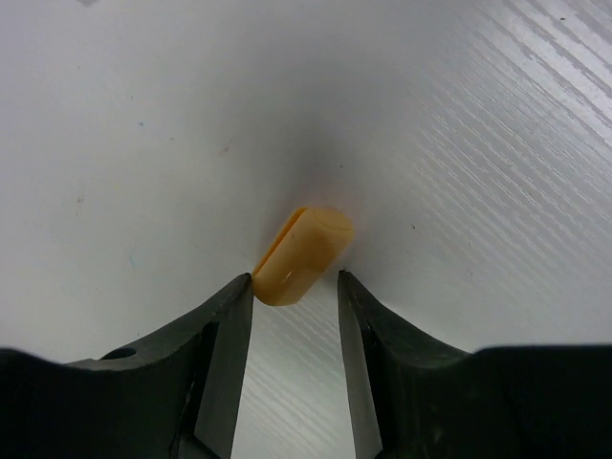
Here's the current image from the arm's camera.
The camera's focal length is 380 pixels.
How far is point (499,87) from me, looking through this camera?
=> 4.5 inches
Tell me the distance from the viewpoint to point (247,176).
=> 5.8 inches
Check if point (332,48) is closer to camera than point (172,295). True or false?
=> true
